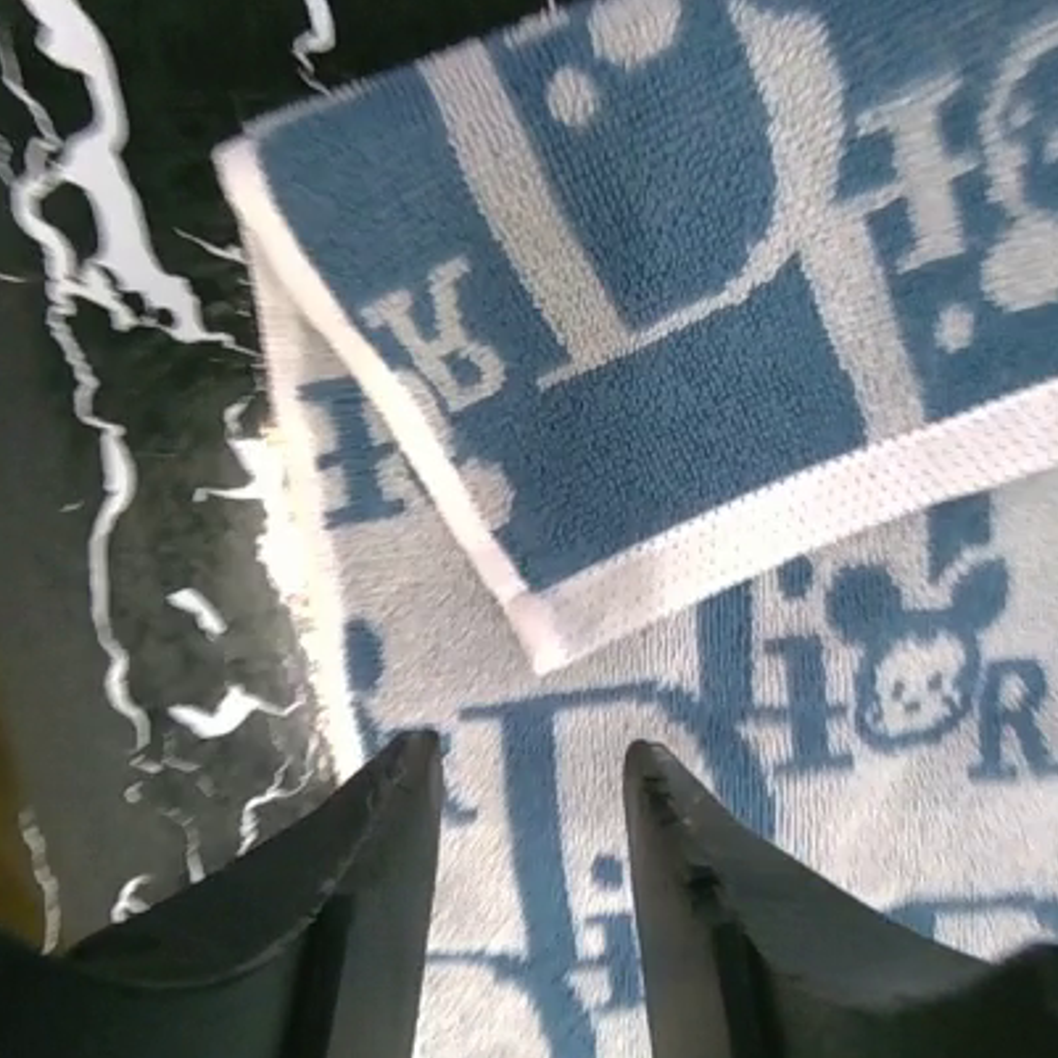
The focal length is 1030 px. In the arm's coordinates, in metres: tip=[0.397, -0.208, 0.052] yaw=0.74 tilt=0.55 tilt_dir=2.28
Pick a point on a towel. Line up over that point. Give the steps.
Towel: pixel (832, 397)
Where the gripper would land: (530, 669)
Offset right in the picture: about 0.049 m
Offset up in the picture: about 0.050 m
Picture right, in the arm's axes = (cos(yaw), sin(yaw)) = (cos(0.74), sin(0.74)) = (0.738, 0.674)
Picture up, in the arm's axes = (-sin(yaw), cos(yaw)) = (-0.674, 0.738)
Move = offset right * picture right + offset up * picture up = 0.049 * (0.738, 0.674) + 0.050 * (-0.674, 0.738) = (0.002, 0.070) m
New position = tip + move = (0.397, -0.208) + (0.002, 0.070) = (0.399, -0.138) m
Length of the move = sqrt(0.002^2 + 0.070^2) = 0.070 m
Already lined up (within 0.02 m)? 0.070 >= 0.02, so no
